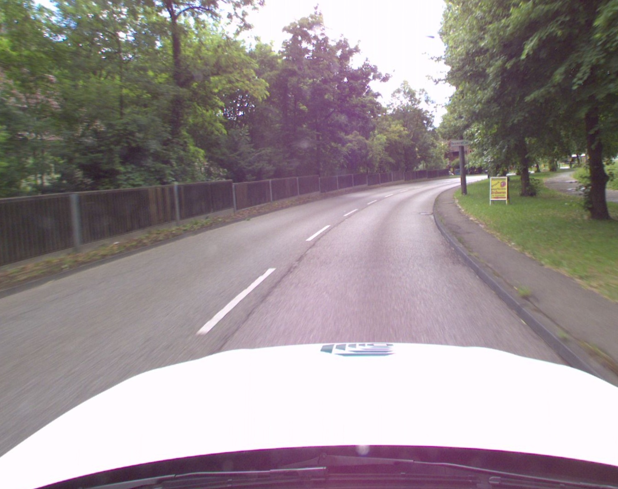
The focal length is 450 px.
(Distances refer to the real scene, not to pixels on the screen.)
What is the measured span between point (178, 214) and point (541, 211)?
34.1 ft

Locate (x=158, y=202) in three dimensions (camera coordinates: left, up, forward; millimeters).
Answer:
(3761, 1087, 11698)

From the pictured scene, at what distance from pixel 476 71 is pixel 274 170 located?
16662mm

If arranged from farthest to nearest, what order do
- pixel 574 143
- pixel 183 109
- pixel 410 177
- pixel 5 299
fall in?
pixel 410 177, pixel 183 109, pixel 574 143, pixel 5 299

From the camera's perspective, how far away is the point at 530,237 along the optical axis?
822 cm

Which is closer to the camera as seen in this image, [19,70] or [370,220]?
[370,220]

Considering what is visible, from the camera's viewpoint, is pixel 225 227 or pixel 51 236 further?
pixel 225 227

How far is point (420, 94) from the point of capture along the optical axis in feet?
173

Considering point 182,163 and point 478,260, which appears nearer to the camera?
point 478,260

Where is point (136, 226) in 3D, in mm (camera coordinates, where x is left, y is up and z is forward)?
(3906, 481, 10735)

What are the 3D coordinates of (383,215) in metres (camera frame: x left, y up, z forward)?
(-2.78, 1.08, 16.28)

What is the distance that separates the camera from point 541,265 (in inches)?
251

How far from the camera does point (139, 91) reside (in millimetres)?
15512

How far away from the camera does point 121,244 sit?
10.0 m

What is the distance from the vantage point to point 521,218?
10.9 metres

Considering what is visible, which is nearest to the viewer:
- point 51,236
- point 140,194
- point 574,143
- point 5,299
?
point 5,299

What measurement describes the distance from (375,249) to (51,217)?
5.86 m

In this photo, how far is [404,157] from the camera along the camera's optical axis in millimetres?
51621

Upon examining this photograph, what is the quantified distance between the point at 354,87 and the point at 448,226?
19223 mm

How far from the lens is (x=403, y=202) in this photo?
22.7 metres

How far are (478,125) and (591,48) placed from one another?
13.0ft

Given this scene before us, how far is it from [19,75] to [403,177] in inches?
1527

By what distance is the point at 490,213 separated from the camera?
41.9 ft
